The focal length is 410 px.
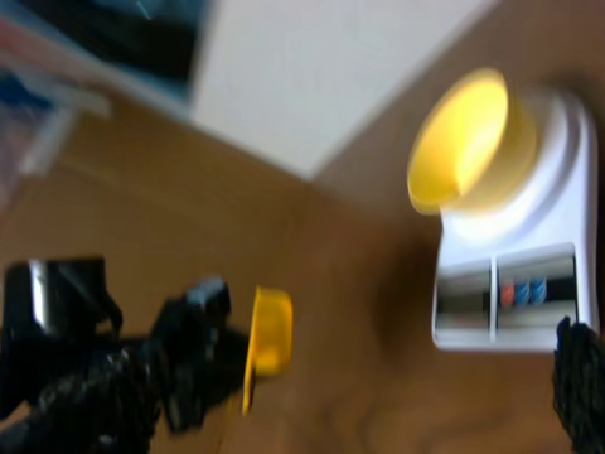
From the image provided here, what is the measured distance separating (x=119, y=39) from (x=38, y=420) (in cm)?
100.2

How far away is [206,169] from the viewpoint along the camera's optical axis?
1.084 metres

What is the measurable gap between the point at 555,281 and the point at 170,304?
29.7cm

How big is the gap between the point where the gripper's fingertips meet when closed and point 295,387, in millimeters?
584

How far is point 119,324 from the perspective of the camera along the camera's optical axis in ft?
1.216

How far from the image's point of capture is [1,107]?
95.8cm

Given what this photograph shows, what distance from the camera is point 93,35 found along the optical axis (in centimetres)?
91.8

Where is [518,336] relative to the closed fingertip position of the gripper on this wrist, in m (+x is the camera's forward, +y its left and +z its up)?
(0.180, -0.144, -0.042)

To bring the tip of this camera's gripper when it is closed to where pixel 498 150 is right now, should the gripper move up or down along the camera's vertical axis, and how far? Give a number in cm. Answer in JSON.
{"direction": "up", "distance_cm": 8.8}

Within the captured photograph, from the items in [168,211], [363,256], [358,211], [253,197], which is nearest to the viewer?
[363,256]

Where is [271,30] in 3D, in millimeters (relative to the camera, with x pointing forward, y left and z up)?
(735, 54, 351)

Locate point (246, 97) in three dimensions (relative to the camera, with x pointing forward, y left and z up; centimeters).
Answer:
(93.4, 12.4, 29.1)

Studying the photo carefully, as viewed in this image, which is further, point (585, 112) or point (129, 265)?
point (129, 265)

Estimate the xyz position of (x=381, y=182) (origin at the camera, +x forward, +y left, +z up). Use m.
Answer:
(0.640, -0.126, 0.071)

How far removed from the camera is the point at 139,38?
0.874m

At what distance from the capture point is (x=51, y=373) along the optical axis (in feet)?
1.123

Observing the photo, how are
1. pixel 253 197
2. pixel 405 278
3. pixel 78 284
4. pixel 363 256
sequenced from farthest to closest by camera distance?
pixel 253 197 → pixel 363 256 → pixel 405 278 → pixel 78 284

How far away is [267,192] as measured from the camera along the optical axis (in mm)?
1125

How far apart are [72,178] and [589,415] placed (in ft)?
3.525

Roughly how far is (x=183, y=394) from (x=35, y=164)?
0.837 metres

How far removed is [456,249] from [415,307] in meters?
0.094

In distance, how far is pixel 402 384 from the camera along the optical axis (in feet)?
1.305

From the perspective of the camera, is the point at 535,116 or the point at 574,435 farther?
the point at 535,116

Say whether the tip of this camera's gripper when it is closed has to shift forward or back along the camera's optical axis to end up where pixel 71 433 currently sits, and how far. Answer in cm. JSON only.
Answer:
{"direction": "back", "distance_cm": 2.2}

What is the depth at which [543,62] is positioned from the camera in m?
0.378

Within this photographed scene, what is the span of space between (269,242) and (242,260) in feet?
0.277

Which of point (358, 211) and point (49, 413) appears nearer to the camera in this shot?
point (49, 413)
